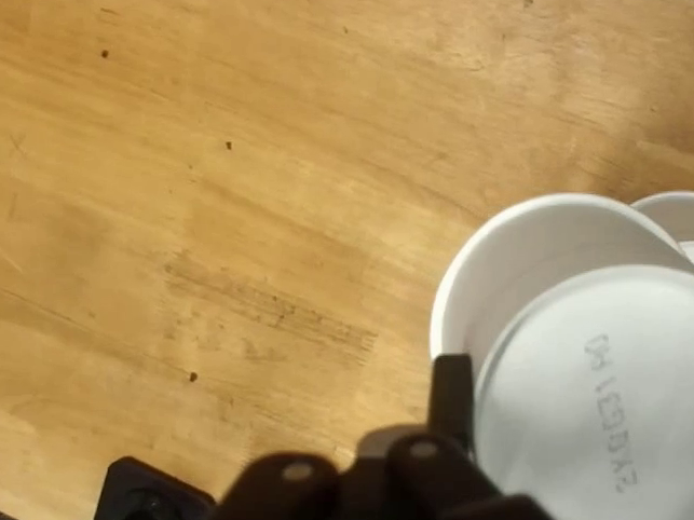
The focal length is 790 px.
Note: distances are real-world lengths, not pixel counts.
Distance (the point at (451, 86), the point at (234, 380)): 21.9 cm
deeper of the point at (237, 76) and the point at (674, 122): the point at (237, 76)
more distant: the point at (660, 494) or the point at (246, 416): the point at (246, 416)
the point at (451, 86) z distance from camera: 42.5 cm
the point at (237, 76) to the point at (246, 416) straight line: 20.2 cm
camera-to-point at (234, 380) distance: 49.6 cm
